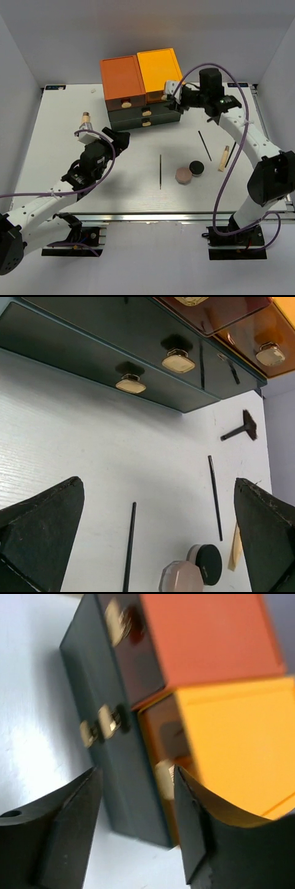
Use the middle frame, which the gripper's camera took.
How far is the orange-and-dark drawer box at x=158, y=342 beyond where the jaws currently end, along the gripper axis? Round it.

8 in more.

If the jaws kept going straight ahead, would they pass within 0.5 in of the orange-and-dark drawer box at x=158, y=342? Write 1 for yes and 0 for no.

0

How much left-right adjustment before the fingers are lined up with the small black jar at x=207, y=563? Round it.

About 3 in right, I think.

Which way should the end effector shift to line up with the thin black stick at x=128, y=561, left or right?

I'd say left.

